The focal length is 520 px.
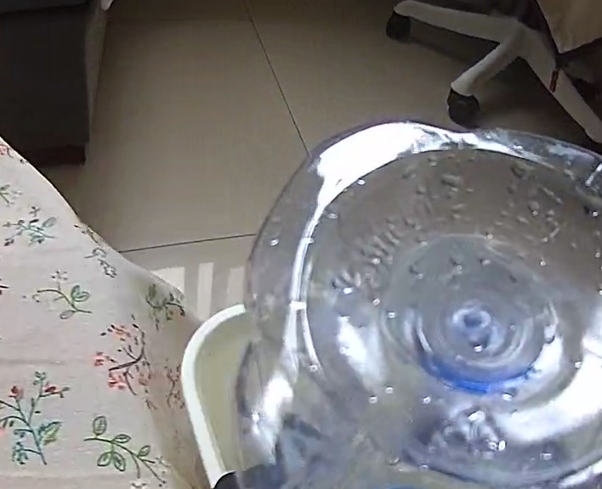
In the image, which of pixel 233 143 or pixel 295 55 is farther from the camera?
pixel 295 55

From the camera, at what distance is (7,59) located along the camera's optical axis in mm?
518

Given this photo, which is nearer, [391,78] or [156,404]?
[156,404]

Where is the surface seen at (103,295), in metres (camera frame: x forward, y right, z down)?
(0.277, -0.111, 0.026)

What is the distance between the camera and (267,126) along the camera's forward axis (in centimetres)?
82.6

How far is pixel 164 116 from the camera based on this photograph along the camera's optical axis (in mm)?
793

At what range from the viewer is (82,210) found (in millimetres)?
647

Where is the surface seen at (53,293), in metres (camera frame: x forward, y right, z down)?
(0.269, -0.139, 0.023)

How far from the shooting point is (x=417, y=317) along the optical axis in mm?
74

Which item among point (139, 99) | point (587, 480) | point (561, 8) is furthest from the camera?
point (139, 99)

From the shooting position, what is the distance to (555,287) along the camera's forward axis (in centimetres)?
7.3

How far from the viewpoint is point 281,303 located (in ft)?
0.255

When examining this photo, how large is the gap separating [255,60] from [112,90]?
10.94 inches

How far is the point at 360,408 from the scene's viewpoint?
0.069 meters

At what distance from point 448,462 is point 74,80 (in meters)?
0.640

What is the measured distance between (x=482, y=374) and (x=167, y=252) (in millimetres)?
598

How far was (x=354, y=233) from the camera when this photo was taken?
0.082 meters

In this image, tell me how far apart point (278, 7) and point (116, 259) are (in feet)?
3.229

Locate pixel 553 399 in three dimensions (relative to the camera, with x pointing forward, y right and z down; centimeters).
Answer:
(6.4, 3.5, 2.1)

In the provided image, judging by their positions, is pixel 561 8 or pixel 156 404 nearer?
pixel 156 404

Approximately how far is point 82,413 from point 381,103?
83.1 cm

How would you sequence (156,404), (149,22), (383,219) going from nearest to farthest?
(383,219), (156,404), (149,22)

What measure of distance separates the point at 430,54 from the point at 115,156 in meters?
0.757
